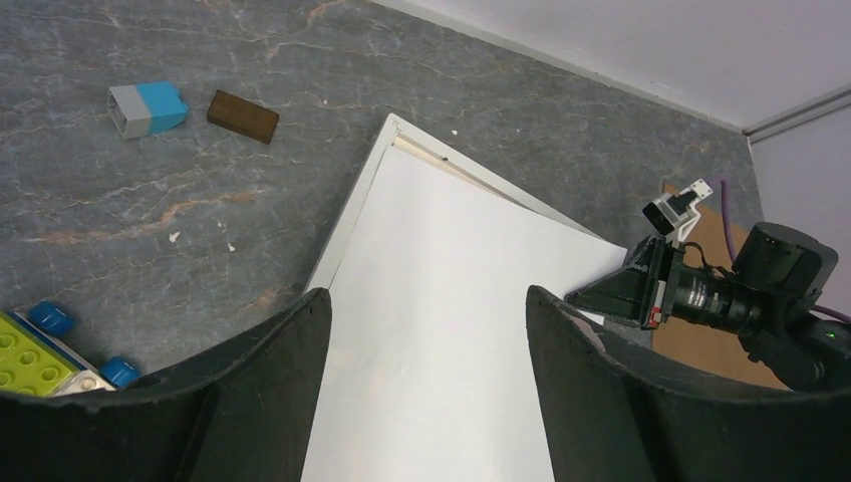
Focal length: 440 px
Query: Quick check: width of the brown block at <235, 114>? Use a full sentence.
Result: The width across the brown block at <235, 114> works out to 0.032 m.
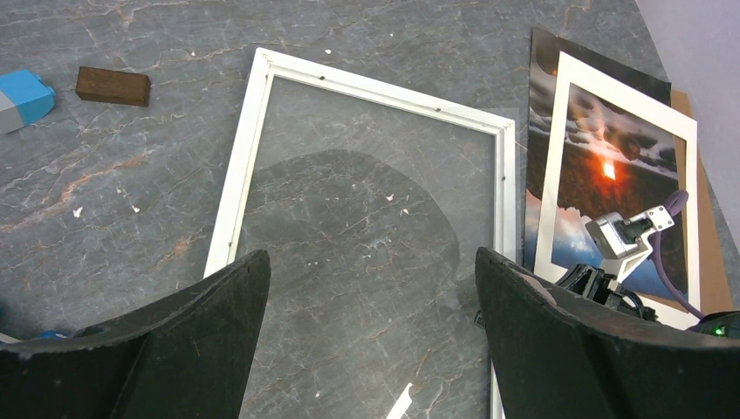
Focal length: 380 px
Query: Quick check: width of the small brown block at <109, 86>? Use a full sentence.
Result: The width across the small brown block at <109, 86> works out to 0.032 m.
